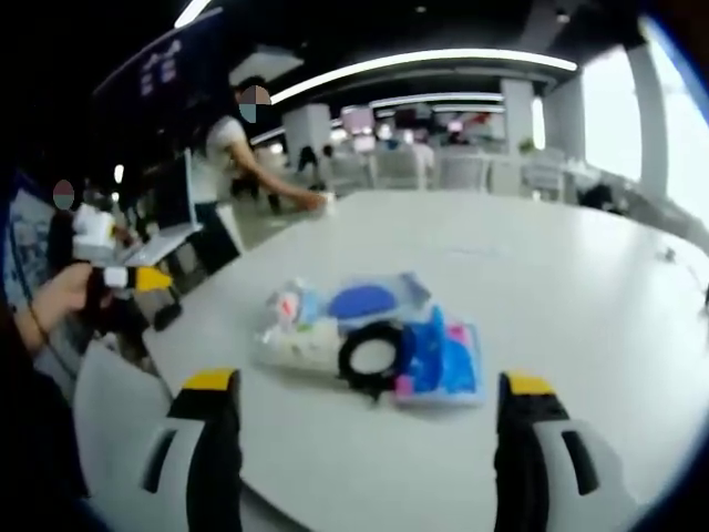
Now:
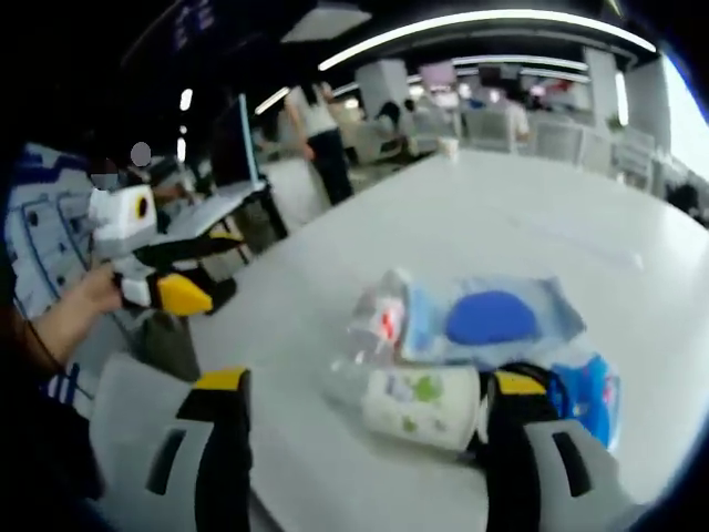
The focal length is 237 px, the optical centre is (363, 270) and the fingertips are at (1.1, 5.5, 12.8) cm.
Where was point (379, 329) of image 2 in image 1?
[281, 312]
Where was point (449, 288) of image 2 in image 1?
[332, 288]
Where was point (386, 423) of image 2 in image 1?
[282, 353]
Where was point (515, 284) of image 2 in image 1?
[382, 279]
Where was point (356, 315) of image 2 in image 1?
[266, 308]
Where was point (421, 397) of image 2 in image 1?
[301, 332]
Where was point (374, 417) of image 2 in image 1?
[275, 350]
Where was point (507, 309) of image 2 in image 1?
[373, 294]
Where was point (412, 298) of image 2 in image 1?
[305, 297]
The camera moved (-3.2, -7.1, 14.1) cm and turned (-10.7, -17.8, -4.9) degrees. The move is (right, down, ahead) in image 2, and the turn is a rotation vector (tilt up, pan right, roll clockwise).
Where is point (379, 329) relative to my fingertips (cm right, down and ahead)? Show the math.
Same point in image 1: (281, 312)
Lens distortion: small
Corrected for the turn = (281, 312) rotated by (10.7, 17.8, 4.9) degrees = (357, 262)
Parallax in y = 262 - 329 = -67 px
Pixels from centre = 262 - 270 = -8 px
Depth = (focal length * move down - pixels from centre * move ahead) / parallax = (237 * (-7.1) - (-8) * 14.1) / (-67) = (-1682.7 - (-112.8)) / (-67) = -1569.9 / (-67) = 23.4 cm
Right of the camera: about 1.5 cm
Down from the camera: about 6.0 cm
Offset = (right, down, depth) - fingertips = (1.5, 6.0, 23.4) - (1.1, 5.5, 12.8) = (0.4, 0.5, 10.6) cm
Would closing now pinch that exact spot? no
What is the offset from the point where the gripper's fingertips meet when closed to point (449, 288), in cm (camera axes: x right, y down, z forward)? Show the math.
Same point in image 1: (332, 288)
Lens distortion: small
Corrected for the turn = (332, 288) rotated by (10.7, 17.8, 4.9) degrees = (407, 244)
Parallax in y = 244 - 288 = -44 px
Pixels from centre = 244 - 270 = -26 px
Depth = (focal length * move down - pixels from centre * move ahead) / parallax = (237 * (-7.1) - (-26) * 14.1) / (-44) = (-1682.7 - (-366.6)) / (-44) = -1316.1 / (-44) = 29.9 cm
Right of the camera: about 11.3 cm
Down from the camera: about 2.4 cm
Offset = (right, down, depth) - fingertips = (11.3, 2.4, 29.9) - (1.1, 5.5, 12.8) = (10.2, -3.1, 17.1) cm
Would closing now pinch that exact spot? no
